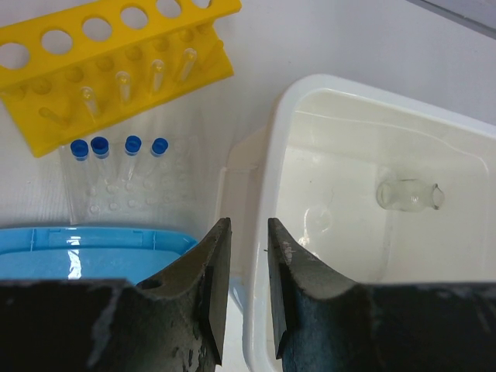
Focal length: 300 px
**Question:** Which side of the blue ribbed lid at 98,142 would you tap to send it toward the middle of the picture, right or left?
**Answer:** Left.

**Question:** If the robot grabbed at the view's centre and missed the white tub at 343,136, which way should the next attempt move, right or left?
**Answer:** Right.

